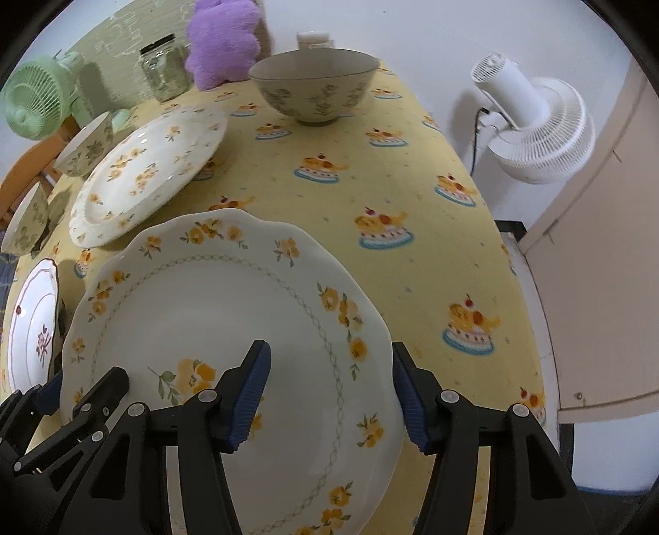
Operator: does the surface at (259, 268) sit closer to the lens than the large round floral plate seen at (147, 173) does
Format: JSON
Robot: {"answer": true}
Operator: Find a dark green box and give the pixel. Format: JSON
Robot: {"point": null}
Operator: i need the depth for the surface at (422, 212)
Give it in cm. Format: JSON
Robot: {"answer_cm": 17.3}
